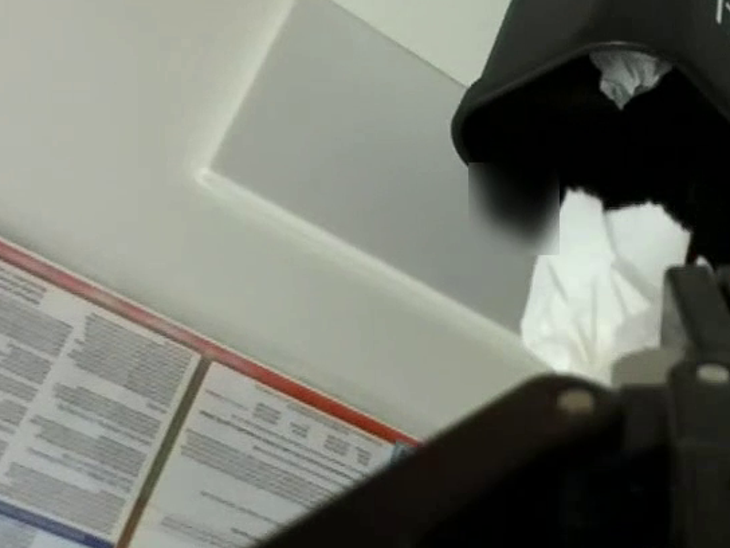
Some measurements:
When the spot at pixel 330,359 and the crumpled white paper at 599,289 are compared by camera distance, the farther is the spot at pixel 330,359.
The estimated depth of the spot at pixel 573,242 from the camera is 190mm.
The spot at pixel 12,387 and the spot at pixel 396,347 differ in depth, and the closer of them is the spot at pixel 12,387.
